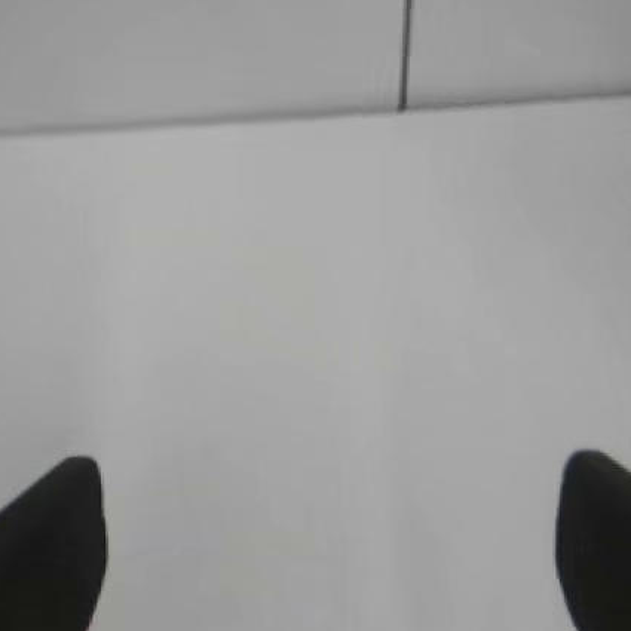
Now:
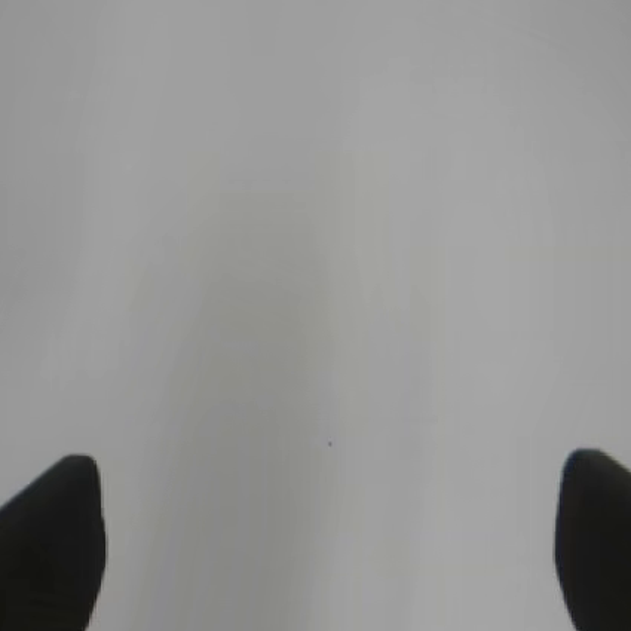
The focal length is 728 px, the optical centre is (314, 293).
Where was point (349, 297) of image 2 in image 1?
[140, 614]
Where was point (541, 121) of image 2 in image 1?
[323, 397]
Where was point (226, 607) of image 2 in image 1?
out of view
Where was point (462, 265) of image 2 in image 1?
[257, 558]
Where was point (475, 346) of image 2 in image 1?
out of view
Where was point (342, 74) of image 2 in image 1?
[133, 379]
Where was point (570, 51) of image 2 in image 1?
[344, 329]
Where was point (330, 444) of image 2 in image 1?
out of view
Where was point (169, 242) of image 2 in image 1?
out of view
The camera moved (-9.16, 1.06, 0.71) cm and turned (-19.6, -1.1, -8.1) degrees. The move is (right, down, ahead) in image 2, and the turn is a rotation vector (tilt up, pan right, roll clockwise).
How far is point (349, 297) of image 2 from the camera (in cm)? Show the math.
Same point in image 1: (140, 614)
Lens distortion: small
Without the rotation = (140, 614) rotated by (19.6, 1.1, 8.1) degrees = (145, 323)
Parallax in x = 145 - 349 = -204 px
Pixels from centre = 145 - 314 = -169 px
Depth = (focal length × move right - pixels from centre × move ahead) / parallax = (728 × (-9.16) - (-169) × 0.71) / (-204) = (-6668.48 - (-119.99)) / (-204) = -6548.49 / (-204) = 32.1 cm
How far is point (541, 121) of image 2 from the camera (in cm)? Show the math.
Same point in image 1: (323, 397)
Lens distortion: small
Without the rotation = (323, 397) rotated by (19.6, 1.1, 8.1) degrees = (340, 147)
Parallax in x = 340 - 541 = -201 px
Pixels from centre = 340 - 314 = 26 px
Depth = (focal length × move right - pixels from centre × move ahead) / parallax = (728 × (-9.16) - 26 × 0.71) / (-201) = (-6668.48 - 18.46) / (-201) = -6686.94 / (-201) = 33.3 cm
